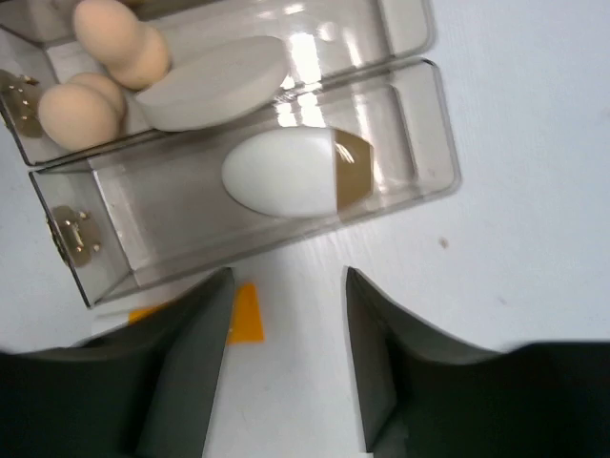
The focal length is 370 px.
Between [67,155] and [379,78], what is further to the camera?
[379,78]

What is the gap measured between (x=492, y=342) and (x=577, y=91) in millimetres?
208

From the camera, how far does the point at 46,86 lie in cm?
23.9

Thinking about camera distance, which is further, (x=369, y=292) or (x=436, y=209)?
(x=436, y=209)

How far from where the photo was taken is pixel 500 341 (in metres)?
0.31

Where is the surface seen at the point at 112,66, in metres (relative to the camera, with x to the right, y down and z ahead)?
(-0.109, -0.095, 0.209)

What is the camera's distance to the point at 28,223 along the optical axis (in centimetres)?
25.4

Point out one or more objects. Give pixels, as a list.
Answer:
- clear bins [419, 125]

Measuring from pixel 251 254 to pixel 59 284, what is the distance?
0.452 ft

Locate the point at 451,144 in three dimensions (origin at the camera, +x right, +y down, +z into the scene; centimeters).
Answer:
(10.9, -6.7, 27.8)

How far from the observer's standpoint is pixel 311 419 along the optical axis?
1.004ft

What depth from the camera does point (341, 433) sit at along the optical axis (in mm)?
312

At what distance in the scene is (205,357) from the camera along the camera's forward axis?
4.09 inches

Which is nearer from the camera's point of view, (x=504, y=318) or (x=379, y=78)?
(x=379, y=78)

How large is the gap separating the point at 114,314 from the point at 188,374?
0.700 feet

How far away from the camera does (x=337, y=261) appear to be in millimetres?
285

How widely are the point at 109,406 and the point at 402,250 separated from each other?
256 mm

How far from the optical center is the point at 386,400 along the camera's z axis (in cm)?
7.5
